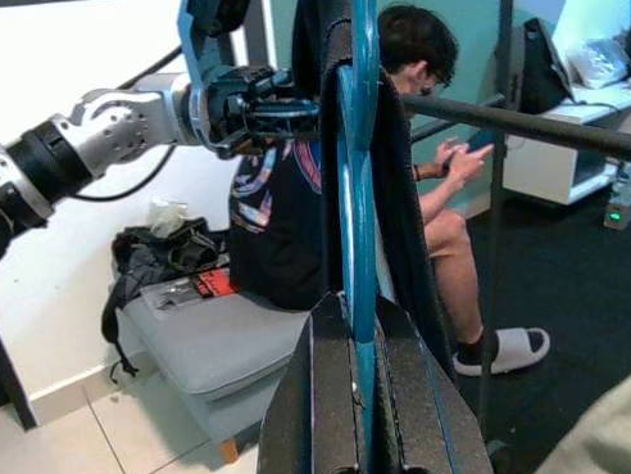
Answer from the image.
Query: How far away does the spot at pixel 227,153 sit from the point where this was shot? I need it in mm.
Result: Somewhere near 378 millimeters.
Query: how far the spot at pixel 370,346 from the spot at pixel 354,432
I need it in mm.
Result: Best guess: 17 millimeters.
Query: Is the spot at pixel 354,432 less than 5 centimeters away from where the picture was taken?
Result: no
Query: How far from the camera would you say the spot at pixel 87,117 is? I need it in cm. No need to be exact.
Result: It's 37 centimeters away.
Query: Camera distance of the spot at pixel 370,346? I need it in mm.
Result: Approximately 83 millimeters.
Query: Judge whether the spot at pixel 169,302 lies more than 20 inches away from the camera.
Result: yes
